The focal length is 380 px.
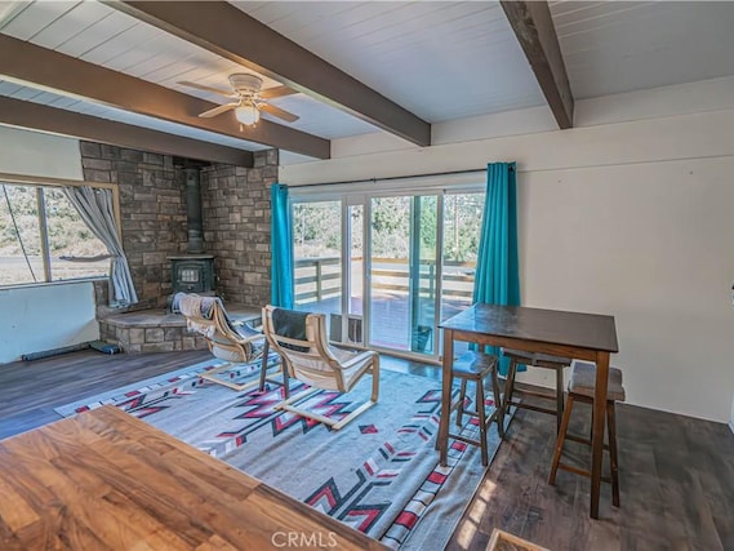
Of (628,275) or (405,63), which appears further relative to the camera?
(628,275)

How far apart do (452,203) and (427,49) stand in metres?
1.88

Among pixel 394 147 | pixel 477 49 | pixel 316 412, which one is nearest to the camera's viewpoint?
pixel 477 49

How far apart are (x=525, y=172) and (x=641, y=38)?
1.38 metres

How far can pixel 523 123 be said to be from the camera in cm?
359

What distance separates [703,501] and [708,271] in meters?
1.72

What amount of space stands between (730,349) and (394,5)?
343 centimetres

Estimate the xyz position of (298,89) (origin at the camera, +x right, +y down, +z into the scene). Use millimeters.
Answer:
(-448, -1211, 2477)

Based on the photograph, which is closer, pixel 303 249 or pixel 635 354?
pixel 635 354

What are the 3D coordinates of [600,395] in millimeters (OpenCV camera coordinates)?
(1225, 631, 2018)

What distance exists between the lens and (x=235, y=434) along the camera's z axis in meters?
2.80

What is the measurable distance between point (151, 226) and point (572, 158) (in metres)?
5.47

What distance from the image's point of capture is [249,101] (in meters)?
2.81

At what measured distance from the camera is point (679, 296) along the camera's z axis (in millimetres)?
3099

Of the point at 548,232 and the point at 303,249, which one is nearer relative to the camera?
the point at 548,232

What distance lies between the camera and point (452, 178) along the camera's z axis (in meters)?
3.96

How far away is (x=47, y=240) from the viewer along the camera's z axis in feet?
15.1

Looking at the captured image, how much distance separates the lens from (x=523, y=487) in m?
2.25

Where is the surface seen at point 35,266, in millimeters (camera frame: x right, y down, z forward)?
(-3999, -109, 4539)

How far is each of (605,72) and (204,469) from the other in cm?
344

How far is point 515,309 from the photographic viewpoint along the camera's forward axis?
2.92 meters

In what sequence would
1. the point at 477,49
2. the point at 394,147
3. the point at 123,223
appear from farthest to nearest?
the point at 123,223, the point at 394,147, the point at 477,49

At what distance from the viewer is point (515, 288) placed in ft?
12.1
